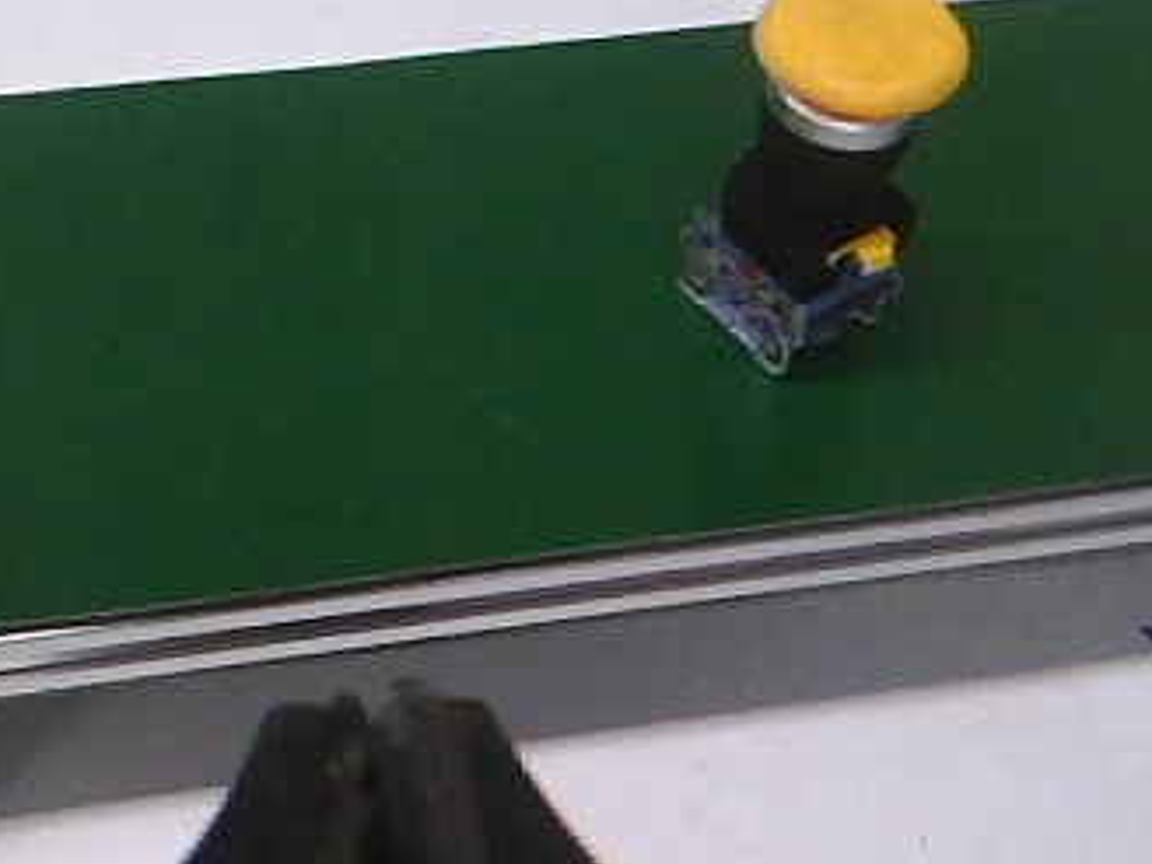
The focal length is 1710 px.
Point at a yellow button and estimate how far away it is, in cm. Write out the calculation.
Pixel: (856, 43)
Edges: (761, 19), (965, 70)
Size in pixels = sqrt((965 - 761)^2 + (70 - 19)^2) = 210 px
True size ≈ 3.7 cm
Depth = focal length * true size / size in pixels = 1710 * 3.7 / 210 = 30.1 cm
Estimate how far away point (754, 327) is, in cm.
35.2
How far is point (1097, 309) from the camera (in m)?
0.368
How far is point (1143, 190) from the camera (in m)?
0.392
